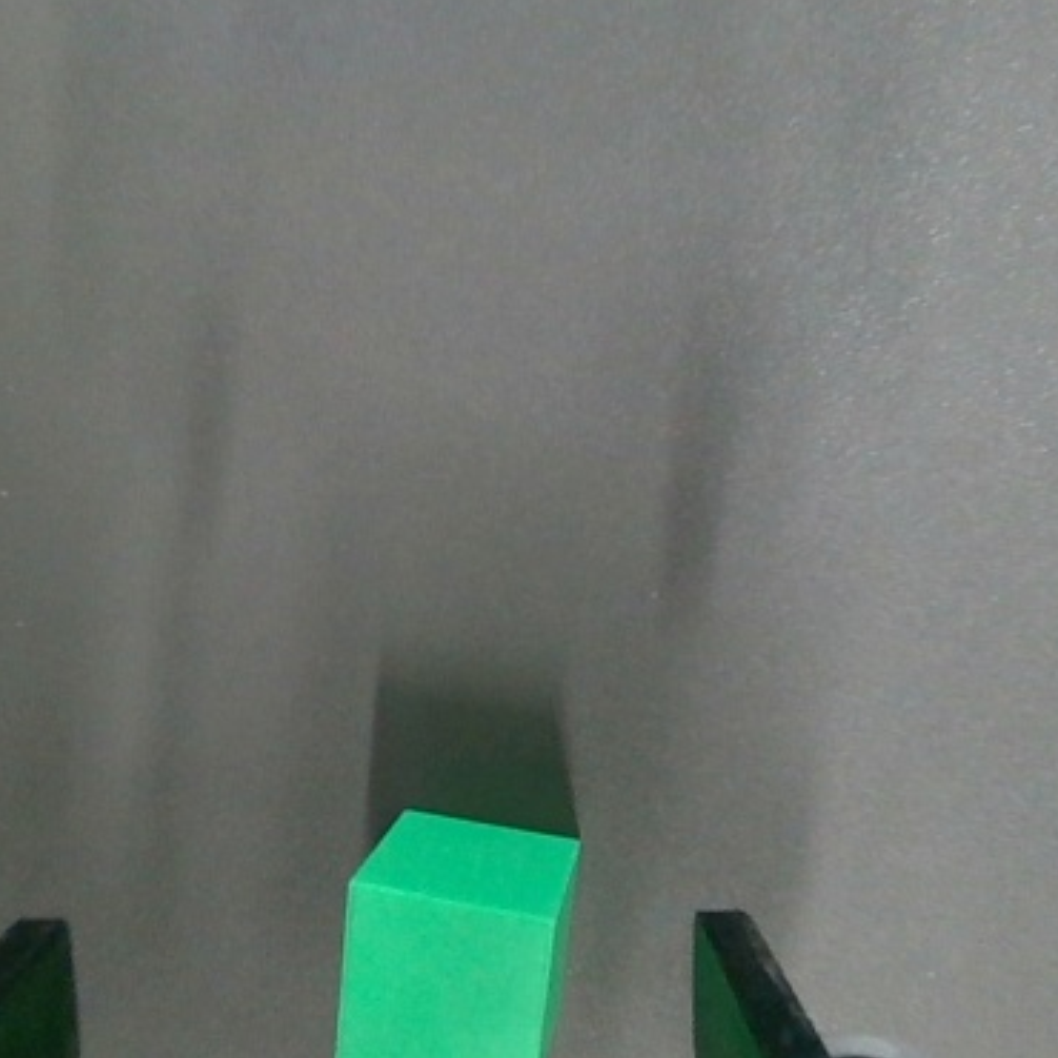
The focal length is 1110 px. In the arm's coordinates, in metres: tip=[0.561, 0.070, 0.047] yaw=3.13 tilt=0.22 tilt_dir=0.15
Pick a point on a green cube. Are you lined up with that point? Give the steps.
Green cube: at (456, 962)
Where the gripper would land: (416, 942)
Offset right in the image ≈ 0.006 m
Offset up in the image ≈ -0.003 m
Image right, in the arm's axes = (cos(yaw), sin(yaw)) = (cos(3.13), sin(3.13)) = (-1.000, 0.012)
Image up, in the arm's axes = (-sin(yaw), cos(yaw)) = (-0.012, -1.000)
Move = offset right × image right + offset up × image up = 0.006 × (-1.000, 0.012) + (-0.003) × (-0.012, -1.000) = (-0.006, 0.003) m
New position = tip + move = (0.561, 0.070) + (-0.006, 0.003) = (0.555, 0.073) m
Length of the move = √((-0.006)² + 0.003²) = 0.007 m
Lined up (within 0.02 m)? 0.007 < 0.02, so yes
